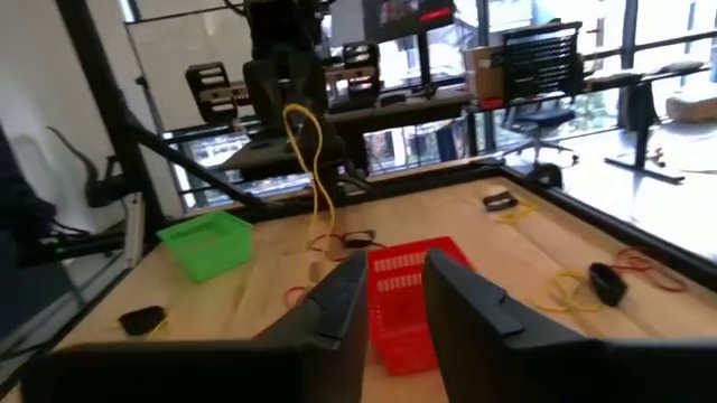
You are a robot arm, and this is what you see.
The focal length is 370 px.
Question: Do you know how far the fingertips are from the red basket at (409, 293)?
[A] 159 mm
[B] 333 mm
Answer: [B]

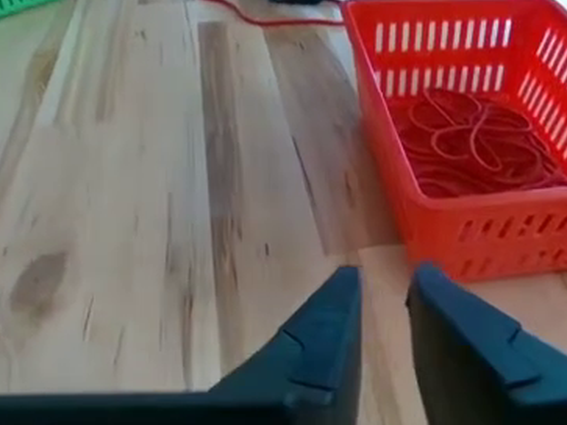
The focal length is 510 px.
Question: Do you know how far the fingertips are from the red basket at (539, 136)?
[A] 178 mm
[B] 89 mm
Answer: [A]

